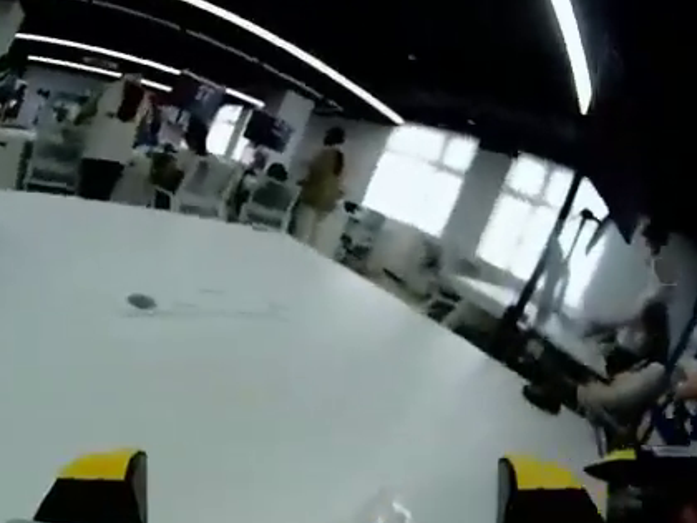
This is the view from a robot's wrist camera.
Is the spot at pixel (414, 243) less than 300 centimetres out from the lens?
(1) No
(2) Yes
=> (1) No
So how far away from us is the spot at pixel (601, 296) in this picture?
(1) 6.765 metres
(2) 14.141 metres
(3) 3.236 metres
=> (3) 3.236 metres
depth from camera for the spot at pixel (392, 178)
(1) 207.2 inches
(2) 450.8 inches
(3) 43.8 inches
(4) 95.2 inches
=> (1) 207.2 inches
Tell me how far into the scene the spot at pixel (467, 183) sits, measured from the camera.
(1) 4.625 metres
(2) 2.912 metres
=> (1) 4.625 metres
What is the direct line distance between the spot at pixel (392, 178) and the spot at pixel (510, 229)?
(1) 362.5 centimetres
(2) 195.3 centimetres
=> (2) 195.3 centimetres
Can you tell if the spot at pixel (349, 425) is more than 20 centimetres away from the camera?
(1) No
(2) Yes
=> (2) Yes
